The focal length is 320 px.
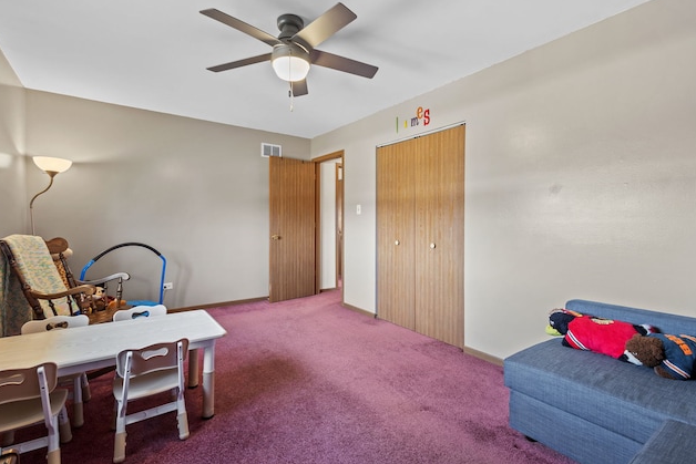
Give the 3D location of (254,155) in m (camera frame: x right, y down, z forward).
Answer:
(-1.44, -1.17, 4.88)

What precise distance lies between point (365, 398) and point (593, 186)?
7.31ft

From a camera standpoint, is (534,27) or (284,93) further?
(284,93)

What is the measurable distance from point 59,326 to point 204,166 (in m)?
2.82

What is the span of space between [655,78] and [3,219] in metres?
4.94

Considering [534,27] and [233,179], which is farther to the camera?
[233,179]

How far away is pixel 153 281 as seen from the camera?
413 cm

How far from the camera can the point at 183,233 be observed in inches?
171

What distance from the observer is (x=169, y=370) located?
1.96 meters

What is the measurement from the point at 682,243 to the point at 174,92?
4507 mm

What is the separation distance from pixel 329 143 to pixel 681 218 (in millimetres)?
4065

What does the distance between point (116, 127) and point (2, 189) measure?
154 cm

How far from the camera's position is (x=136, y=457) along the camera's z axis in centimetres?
170

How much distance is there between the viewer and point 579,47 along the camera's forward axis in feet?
7.58

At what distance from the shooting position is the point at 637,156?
2.06 m

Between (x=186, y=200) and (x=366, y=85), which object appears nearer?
(x=366, y=85)

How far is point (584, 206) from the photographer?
2.30m

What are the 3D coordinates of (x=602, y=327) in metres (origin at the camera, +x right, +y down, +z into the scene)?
(1.50, 0.56, 1.86)

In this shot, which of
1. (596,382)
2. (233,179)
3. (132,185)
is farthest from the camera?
(233,179)

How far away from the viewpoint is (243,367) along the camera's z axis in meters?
2.78

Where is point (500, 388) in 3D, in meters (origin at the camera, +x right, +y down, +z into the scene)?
(1.17, 1.20, 2.42)

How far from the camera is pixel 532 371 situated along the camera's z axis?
1.73 meters

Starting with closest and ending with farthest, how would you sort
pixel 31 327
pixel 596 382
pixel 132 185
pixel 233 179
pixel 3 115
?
pixel 596 382, pixel 31 327, pixel 3 115, pixel 132 185, pixel 233 179
